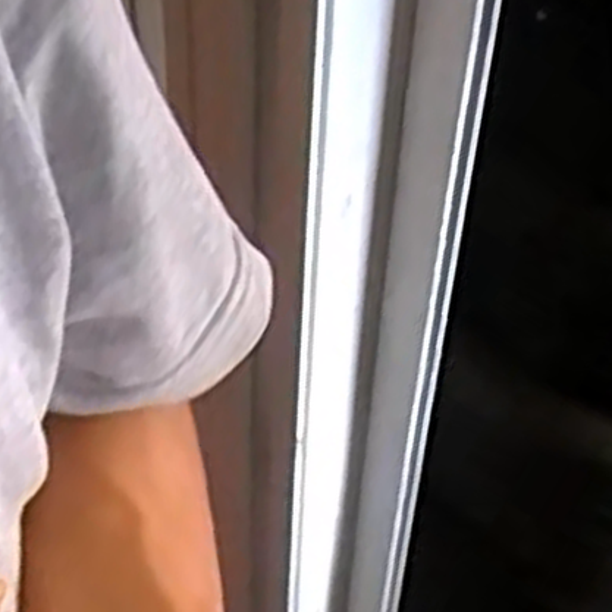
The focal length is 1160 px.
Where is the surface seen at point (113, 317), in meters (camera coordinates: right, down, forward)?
(-0.053, 0.004, 0.327)

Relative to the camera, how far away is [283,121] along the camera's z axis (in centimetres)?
66.6

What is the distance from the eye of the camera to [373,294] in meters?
0.760

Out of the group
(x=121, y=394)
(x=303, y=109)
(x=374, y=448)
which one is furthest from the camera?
(x=374, y=448)

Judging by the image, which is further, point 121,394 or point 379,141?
point 379,141

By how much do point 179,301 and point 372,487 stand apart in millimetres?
557

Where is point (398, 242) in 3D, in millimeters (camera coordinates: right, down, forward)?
(57, -38, 720)

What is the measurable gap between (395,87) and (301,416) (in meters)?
0.253

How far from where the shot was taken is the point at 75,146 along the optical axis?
0.293 m

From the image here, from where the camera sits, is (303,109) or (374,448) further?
(374,448)

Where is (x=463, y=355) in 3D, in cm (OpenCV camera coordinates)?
(12.3, 3.9, 90.7)

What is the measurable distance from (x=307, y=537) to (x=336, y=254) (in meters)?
0.264

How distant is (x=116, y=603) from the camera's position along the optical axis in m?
0.307

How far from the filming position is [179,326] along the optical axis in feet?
1.121

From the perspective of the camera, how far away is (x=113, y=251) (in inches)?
12.31

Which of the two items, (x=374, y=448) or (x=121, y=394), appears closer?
(x=121, y=394)

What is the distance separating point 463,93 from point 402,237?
115 mm

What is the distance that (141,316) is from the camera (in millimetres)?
326

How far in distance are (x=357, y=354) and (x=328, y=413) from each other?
51 mm

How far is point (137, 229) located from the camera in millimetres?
311

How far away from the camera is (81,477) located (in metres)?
0.342

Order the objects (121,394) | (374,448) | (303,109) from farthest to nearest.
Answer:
1. (374,448)
2. (303,109)
3. (121,394)

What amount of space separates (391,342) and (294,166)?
0.520 ft
